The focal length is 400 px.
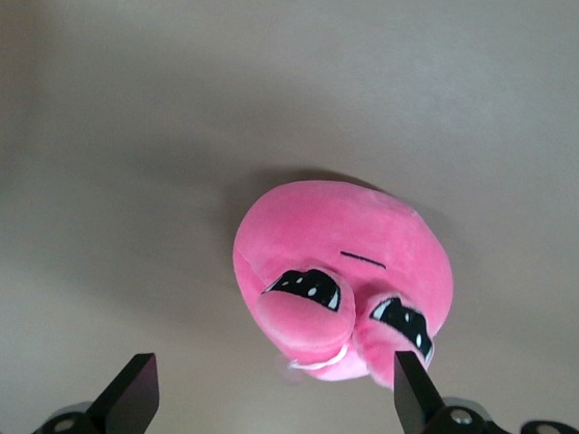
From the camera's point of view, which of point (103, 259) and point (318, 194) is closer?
point (318, 194)

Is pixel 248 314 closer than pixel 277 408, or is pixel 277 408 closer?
pixel 248 314

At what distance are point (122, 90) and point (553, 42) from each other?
384 millimetres

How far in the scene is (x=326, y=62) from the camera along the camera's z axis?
0.352m

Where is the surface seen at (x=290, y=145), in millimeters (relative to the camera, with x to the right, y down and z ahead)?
(1, -67, 380)

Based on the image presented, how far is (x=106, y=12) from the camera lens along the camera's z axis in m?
0.362

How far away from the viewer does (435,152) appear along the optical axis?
0.364 m

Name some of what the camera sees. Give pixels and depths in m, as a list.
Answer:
- toy (341, 263): 0.273 m

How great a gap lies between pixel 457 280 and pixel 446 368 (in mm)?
107

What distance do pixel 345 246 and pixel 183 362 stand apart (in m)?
0.297

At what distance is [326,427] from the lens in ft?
1.577

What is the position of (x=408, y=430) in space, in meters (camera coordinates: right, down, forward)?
(0.038, 0.069, 0.128)

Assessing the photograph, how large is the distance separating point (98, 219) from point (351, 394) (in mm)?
341

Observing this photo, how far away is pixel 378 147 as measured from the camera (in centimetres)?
37.0

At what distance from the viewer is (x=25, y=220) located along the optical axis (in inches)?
17.32

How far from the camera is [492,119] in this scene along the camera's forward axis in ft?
1.147

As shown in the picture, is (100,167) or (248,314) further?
(248,314)

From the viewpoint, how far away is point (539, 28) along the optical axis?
0.323 meters
